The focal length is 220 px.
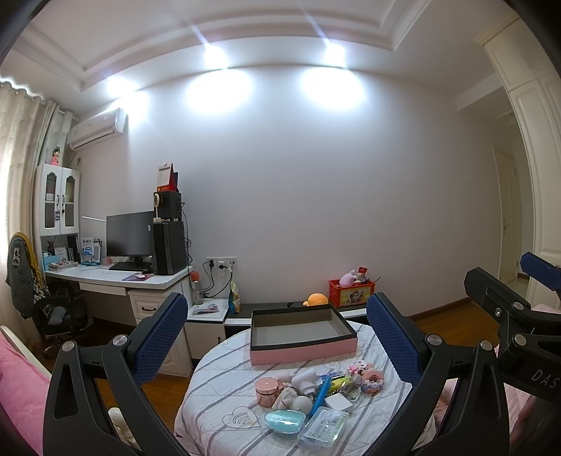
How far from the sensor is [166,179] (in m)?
1.378

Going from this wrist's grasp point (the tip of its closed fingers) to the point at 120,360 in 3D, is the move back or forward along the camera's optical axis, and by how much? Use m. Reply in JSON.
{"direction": "back", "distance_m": 0.079}

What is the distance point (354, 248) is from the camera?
1.689 meters

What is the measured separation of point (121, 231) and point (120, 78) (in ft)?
5.062

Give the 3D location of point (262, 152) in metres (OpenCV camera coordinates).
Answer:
(-0.105, -0.627, 1.643)

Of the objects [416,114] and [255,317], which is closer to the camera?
[255,317]

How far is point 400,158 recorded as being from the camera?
1676 mm

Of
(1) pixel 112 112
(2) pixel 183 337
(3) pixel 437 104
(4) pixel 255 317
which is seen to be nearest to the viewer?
(4) pixel 255 317

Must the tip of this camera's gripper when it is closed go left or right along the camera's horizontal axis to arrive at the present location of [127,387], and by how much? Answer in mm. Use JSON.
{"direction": "left", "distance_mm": 45}

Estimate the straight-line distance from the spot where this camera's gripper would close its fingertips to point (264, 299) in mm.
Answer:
1628

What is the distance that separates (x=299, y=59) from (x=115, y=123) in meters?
1.840

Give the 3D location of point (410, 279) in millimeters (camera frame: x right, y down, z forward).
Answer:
(1268, 452, 1717)

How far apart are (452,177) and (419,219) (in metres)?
0.726

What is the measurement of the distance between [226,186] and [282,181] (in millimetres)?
440

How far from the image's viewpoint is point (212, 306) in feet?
4.642

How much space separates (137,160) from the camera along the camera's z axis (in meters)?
1.617

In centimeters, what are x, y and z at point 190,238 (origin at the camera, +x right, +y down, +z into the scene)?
(-68.0, 5.7, 164.7)

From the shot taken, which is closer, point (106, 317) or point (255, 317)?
point (255, 317)

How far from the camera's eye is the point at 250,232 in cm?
165.8

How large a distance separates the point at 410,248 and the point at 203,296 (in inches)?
72.97

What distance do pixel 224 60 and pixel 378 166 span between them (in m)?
1.696

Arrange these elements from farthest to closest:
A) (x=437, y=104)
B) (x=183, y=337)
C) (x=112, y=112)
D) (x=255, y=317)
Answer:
(x=437, y=104) > (x=112, y=112) > (x=183, y=337) > (x=255, y=317)

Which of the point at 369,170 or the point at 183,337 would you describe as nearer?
the point at 183,337

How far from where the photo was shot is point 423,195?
1.694 m

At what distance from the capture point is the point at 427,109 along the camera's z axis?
5.431 ft

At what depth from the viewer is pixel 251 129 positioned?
1635 mm

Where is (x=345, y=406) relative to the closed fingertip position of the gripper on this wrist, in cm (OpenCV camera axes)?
(12.7, 28.1, 14.7)
